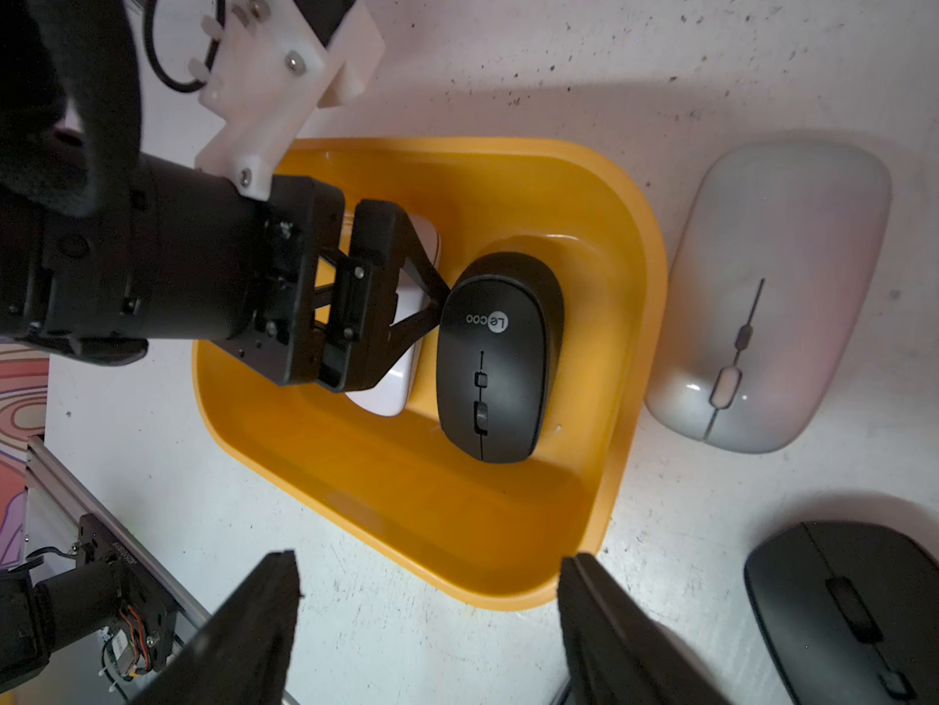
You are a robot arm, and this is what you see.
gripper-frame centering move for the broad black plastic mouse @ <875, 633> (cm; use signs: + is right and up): [14.4, -4.8]
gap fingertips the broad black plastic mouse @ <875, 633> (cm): 15.3
